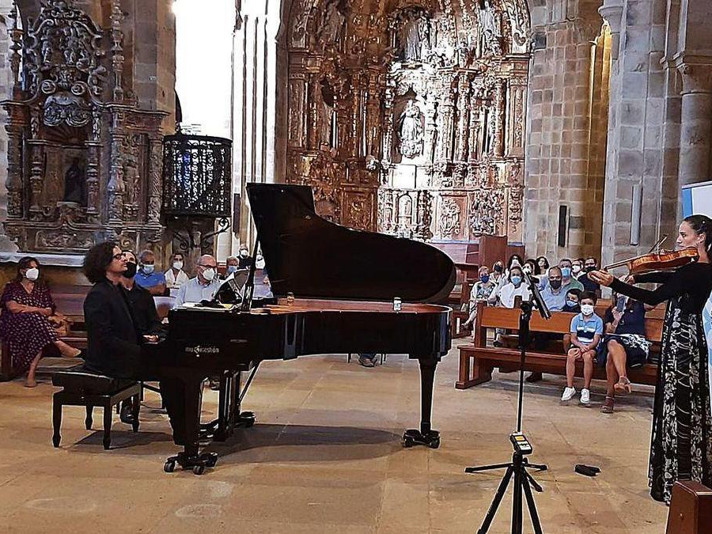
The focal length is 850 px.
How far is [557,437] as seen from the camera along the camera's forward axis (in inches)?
257

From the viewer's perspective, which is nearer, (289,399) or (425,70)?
(289,399)

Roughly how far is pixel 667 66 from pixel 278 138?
39.2 ft

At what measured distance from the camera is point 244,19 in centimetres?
1958

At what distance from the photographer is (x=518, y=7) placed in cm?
2090

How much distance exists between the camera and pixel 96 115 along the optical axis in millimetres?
11715

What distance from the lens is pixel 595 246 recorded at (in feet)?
54.2

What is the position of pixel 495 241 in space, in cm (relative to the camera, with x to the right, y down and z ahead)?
(308, -56, 1866)

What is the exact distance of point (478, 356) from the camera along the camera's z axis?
8530 millimetres

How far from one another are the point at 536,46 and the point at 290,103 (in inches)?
270

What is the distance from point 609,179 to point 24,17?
8.76 meters

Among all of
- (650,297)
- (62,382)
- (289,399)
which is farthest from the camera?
(289,399)

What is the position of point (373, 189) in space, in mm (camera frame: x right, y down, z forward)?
(475, -2145, 23566)

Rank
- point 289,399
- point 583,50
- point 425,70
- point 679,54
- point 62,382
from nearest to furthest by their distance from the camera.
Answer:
point 62,382 < point 289,399 < point 679,54 < point 583,50 < point 425,70

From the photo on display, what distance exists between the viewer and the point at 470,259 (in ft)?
65.7

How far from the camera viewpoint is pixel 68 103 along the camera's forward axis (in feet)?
38.4

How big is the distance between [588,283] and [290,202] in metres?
5.68

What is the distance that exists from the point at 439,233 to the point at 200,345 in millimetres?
17956

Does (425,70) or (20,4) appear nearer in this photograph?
(20,4)

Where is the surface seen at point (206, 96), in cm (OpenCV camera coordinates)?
(-326, -373, 1873)

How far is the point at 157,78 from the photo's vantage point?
1208 cm

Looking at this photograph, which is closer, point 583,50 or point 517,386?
point 517,386

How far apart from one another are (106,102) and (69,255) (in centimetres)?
215
